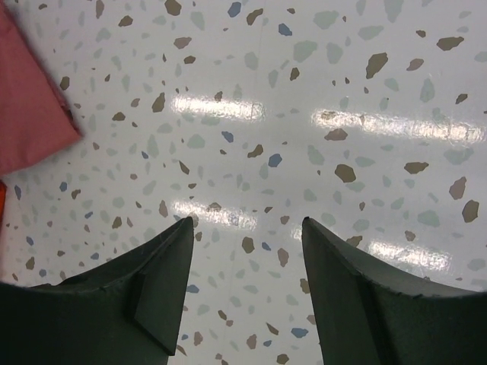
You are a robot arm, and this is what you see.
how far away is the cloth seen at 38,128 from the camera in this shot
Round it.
approx. 15 in
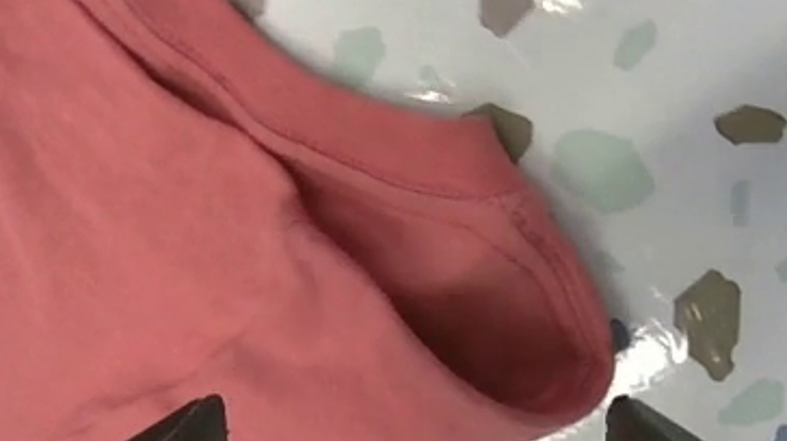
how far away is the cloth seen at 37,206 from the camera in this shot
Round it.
approx. 11 in
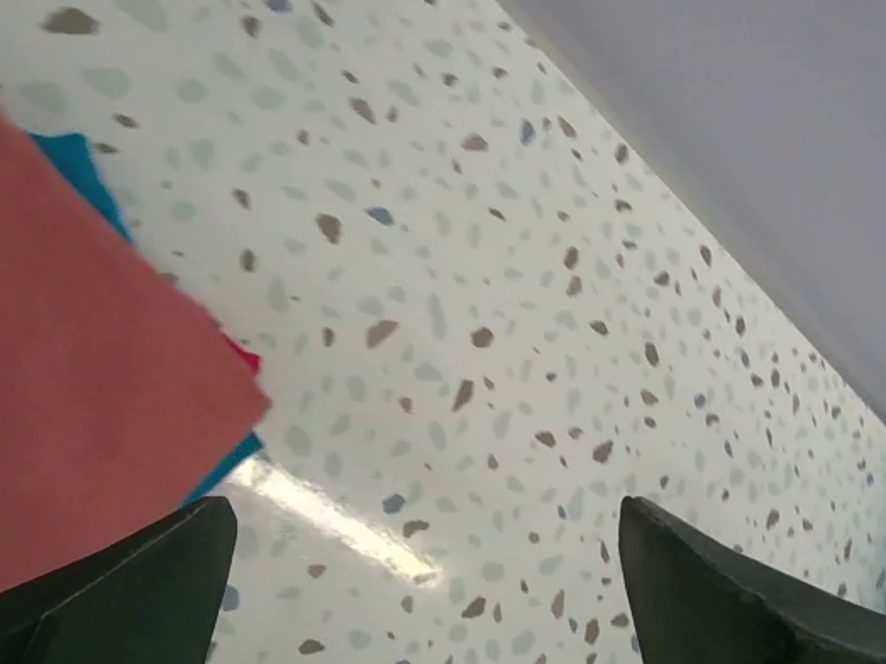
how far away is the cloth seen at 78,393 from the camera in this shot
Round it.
approx. 11 in
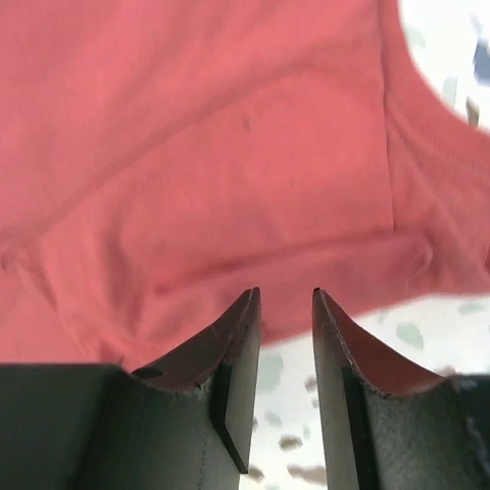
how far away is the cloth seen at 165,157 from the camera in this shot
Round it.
approx. 8 in
